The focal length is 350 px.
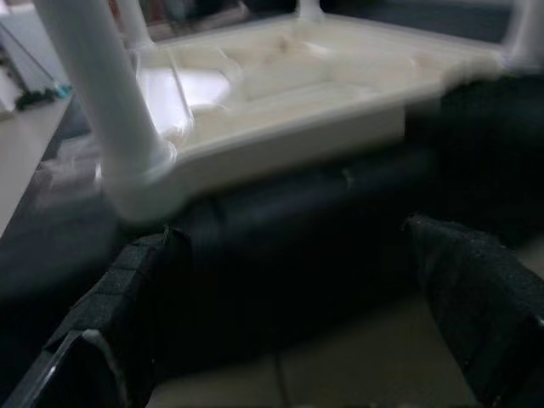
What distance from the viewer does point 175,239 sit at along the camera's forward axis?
0.302 feet

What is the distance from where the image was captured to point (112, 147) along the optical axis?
0.228 m

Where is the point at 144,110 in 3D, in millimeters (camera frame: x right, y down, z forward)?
(-87, -63, 233)

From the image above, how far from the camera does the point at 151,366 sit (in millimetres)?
75

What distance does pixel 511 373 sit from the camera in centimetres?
6.4

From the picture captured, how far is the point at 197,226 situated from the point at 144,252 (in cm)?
15.8

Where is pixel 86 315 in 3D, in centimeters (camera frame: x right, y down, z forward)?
(-3.4, 2.0, 6.3)

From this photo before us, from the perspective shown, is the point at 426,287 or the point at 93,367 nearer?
the point at 93,367

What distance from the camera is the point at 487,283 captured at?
0.227 ft

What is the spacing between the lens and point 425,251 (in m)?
0.093

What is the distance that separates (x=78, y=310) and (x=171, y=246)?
0.028 meters

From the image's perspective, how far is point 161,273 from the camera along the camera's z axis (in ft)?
0.268

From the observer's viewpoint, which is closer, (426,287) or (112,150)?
(426,287)

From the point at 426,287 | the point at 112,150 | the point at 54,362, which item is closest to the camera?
the point at 54,362

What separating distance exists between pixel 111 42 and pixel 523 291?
0.230 m

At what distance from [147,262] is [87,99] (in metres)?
0.180

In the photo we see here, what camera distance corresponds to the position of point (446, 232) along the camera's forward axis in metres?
0.086

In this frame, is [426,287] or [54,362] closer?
[54,362]

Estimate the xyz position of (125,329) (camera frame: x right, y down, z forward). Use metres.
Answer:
(-0.028, 0.024, 0.065)

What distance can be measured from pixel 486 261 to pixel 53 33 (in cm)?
23.4

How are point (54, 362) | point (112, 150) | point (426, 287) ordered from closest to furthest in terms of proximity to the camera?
1. point (54, 362)
2. point (426, 287)
3. point (112, 150)

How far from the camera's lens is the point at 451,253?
0.268 feet

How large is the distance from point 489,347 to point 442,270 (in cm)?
2.1
